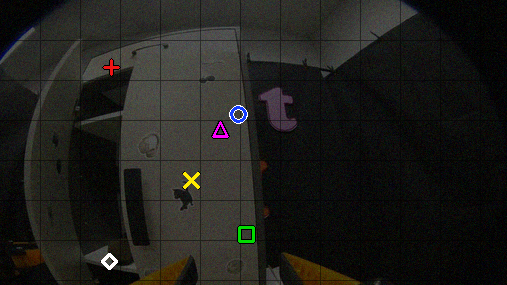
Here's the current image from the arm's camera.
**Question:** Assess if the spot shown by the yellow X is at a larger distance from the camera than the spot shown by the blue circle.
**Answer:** no

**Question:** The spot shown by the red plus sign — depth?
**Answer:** ~40.9 centimetres

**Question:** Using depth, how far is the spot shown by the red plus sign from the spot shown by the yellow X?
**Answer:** ~51.8 centimetres

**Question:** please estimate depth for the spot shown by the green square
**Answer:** ~28.0 centimetres

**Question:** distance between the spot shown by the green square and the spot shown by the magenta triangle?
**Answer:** ~21.4 centimetres

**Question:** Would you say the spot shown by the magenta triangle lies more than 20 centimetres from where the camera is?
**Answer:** yes

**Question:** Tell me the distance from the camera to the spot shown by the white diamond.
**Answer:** ~27.2 centimetres

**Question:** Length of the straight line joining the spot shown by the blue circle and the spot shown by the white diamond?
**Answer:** ~54.4 centimetres

